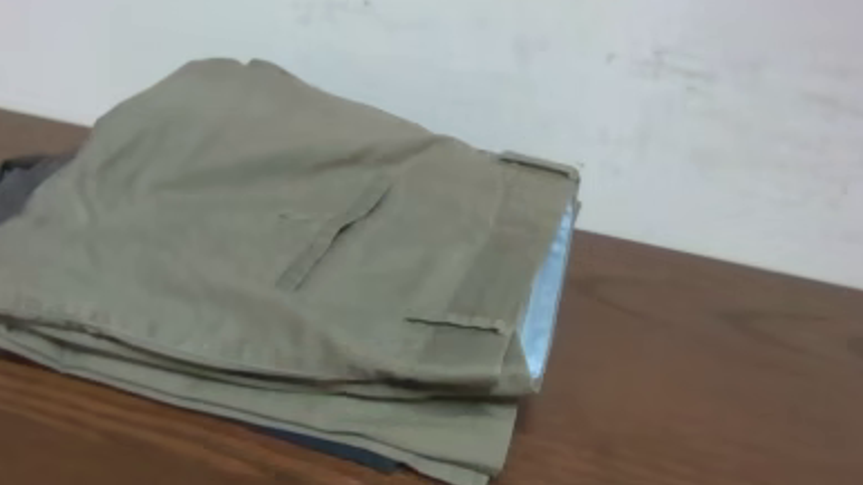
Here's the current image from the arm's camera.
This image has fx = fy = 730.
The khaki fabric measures 10.3 in across.
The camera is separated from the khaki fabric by 14.3 in.
